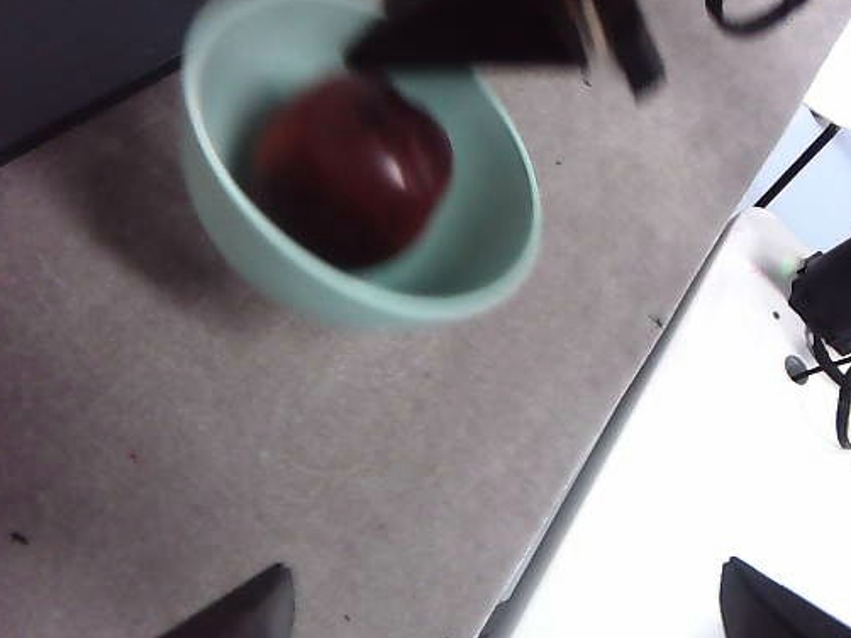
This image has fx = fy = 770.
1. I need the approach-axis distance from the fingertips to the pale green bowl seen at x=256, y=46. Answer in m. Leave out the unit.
0.173
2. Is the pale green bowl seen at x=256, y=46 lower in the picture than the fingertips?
no
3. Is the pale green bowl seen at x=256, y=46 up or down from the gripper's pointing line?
up
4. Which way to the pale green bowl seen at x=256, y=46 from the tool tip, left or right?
left
